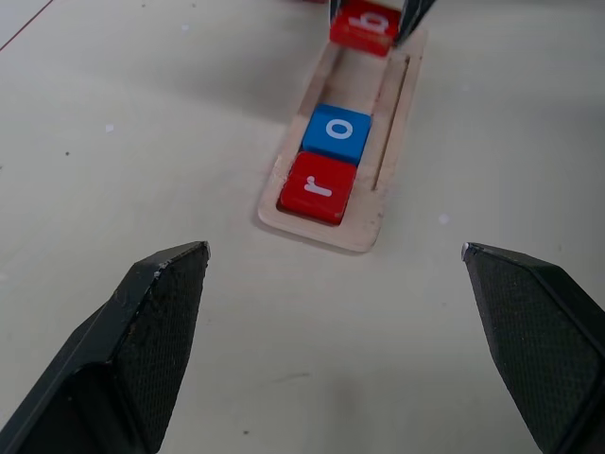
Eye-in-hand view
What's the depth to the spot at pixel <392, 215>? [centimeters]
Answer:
It's 18 centimeters away.
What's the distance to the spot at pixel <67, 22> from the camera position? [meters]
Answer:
The depth is 0.24 meters.
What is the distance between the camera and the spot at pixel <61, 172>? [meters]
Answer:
It's roughly 0.19 meters from the lens.
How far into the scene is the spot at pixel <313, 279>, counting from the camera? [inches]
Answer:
Looks like 7 inches.
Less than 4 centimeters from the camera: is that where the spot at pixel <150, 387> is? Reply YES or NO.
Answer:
NO
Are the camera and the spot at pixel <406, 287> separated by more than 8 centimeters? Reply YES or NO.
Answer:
YES
